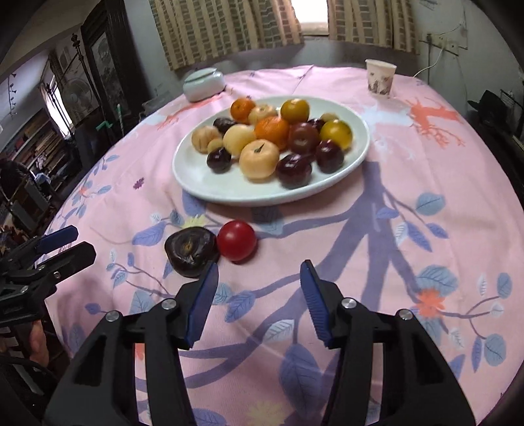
<question>Suppose the picture is rotated 270 degrees clockwise. Is the paper cup then in the bottom or top half?
[A] bottom [B] top</question>
<answer>B</answer>
<question>Suppose someone mistakenly exchanged the positions of the paper cup and the pale lidded ceramic jar. Would the paper cup end up on the left or right of the pale lidded ceramic jar from this camera's view?
[A] right [B] left</question>
<answer>B</answer>
<question>If the robot collected items in top-down order as shown in the photo, which of the red tomato at pixel (237, 240) or the paper cup would be collected earlier?
[A] the red tomato [B] the paper cup</question>
<answer>B</answer>
<question>Which of the paper cup or the red tomato at pixel (237, 240) leaves more empty space between itself and the top of the image?
[A] the red tomato [B] the paper cup</question>
<answer>A</answer>
